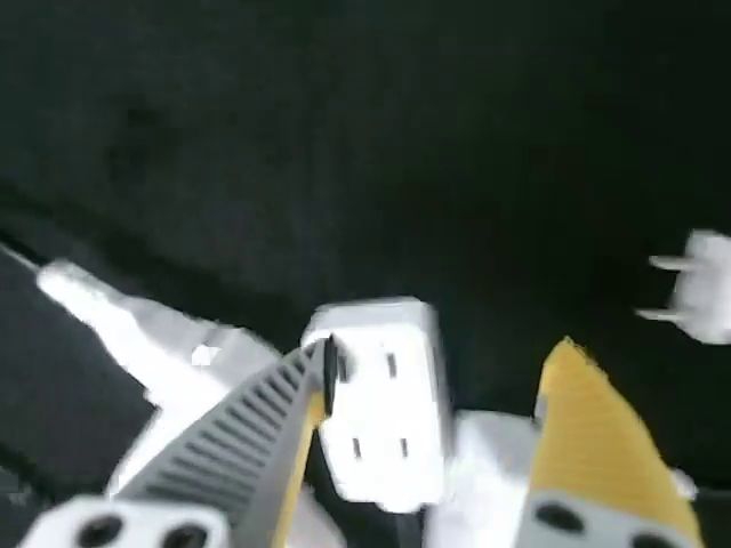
Of the surface at (260, 246) and the surface at (256, 491), nearest the camera position is the surface at (256, 491).
The white outlet block @ (377, 412) sits 117 mm from the camera.
The distance between the lens and the plug @ (699, 284) is 118 mm.
